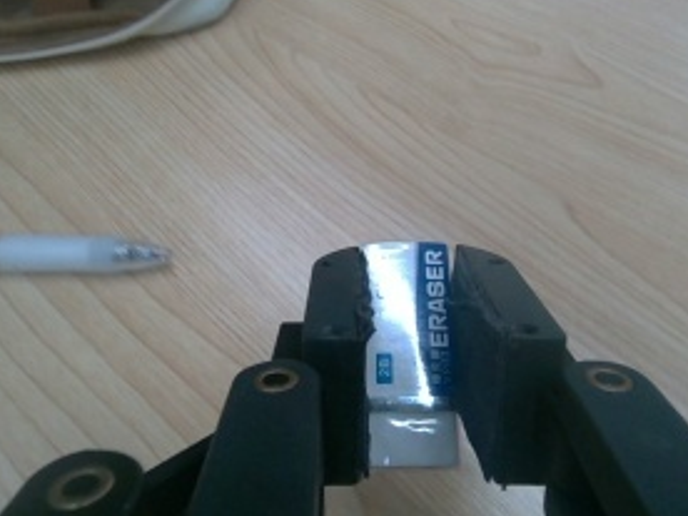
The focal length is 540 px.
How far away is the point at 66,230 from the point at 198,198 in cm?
4.5

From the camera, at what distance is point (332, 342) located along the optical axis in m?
0.07

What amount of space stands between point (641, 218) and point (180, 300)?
139 millimetres

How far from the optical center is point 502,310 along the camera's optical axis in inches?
3.04

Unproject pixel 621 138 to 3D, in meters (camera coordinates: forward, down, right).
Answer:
(0.171, -0.038, 0.089)

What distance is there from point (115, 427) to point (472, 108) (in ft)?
0.49

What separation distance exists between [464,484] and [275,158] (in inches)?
4.61

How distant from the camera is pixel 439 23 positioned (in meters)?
0.21

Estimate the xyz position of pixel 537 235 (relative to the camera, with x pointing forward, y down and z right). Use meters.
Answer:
(0.158, -0.007, 0.057)

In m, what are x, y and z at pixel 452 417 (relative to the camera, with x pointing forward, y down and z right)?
(0.090, 0.027, 0.018)

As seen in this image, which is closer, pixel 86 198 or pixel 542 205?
pixel 542 205

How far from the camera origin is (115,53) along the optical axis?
0.22m

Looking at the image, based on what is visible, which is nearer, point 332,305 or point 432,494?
point 332,305

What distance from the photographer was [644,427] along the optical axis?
59mm

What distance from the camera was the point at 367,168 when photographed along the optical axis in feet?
0.58

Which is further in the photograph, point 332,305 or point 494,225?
point 494,225

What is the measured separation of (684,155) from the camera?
165mm

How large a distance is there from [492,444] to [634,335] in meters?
0.09

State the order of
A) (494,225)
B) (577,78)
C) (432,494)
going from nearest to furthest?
(432,494) < (494,225) < (577,78)

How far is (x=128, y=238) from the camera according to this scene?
0.18m

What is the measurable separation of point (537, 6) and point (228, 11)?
4.88 inches

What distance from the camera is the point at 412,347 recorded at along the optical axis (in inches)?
3.63

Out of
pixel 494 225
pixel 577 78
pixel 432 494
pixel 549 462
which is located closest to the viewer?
pixel 549 462
